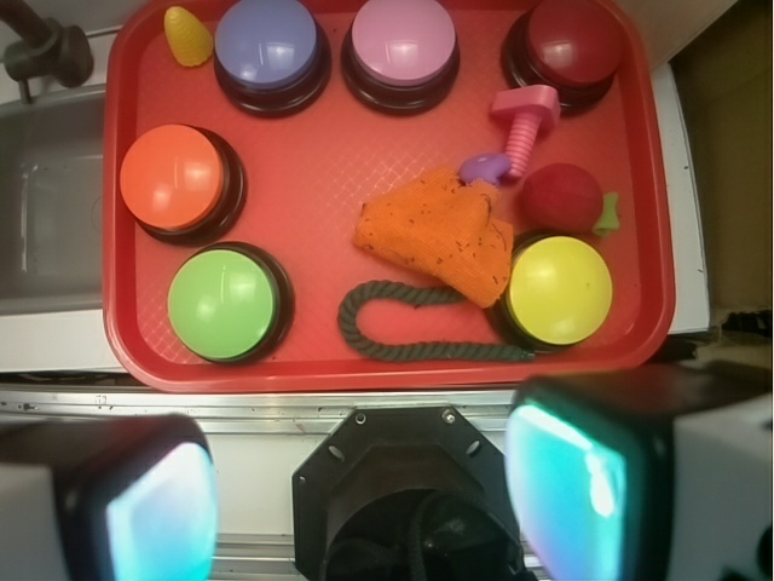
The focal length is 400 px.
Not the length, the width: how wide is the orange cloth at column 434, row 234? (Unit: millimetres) 66 mm
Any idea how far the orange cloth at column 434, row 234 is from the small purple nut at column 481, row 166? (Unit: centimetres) 6.2 cm
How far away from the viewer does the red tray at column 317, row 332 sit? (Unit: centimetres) 28.8 cm
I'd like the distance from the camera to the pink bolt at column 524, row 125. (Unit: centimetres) 27.2 cm
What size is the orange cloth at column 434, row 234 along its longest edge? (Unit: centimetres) 9.8 cm
